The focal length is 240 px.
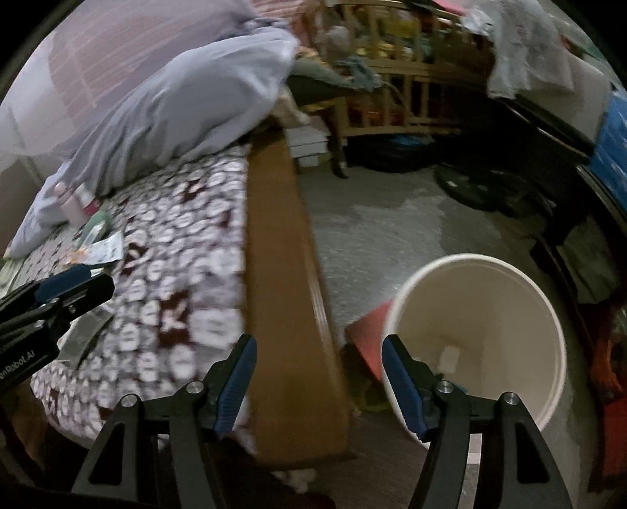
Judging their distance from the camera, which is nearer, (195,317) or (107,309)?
(195,317)

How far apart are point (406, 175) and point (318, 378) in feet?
3.53

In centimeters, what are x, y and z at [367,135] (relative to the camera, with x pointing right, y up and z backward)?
(22.9, 62.2, -90.8)

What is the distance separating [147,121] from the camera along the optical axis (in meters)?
0.28

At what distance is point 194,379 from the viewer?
0.504 feet

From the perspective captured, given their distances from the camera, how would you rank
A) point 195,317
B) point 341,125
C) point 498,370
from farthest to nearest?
point 341,125, point 498,370, point 195,317

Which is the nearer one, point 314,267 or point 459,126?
point 314,267

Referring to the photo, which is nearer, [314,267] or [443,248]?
[314,267]

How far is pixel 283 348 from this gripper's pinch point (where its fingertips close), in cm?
4.7

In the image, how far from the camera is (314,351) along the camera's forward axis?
164 mm

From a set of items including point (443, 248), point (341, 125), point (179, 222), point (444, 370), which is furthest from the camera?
point (341, 125)

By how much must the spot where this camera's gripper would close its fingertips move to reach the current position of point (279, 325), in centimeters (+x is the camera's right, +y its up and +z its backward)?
(-2.8, 0.1, -4.9)

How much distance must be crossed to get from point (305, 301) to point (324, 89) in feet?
1.37

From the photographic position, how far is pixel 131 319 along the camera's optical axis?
18.7 cm

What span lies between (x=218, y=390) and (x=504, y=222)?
1.12 m

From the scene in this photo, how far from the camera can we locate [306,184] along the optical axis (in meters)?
1.01

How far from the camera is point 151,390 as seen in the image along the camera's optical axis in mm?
154

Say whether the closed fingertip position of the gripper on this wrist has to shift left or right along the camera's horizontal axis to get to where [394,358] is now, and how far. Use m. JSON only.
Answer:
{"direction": "right", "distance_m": 0.033}

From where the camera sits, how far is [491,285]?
0.29m

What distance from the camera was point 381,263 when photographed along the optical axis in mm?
738

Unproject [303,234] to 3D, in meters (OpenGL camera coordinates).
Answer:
(-0.011, 0.041, -0.232)

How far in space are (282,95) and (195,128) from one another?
155mm

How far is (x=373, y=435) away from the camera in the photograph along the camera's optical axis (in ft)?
1.54

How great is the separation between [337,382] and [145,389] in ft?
0.53

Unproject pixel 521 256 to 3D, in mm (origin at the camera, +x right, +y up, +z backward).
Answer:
(784, 81, -666)

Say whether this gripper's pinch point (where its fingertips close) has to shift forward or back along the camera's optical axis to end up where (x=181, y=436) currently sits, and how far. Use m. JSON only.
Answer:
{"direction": "back", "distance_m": 0.080}

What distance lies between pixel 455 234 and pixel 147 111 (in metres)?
0.95
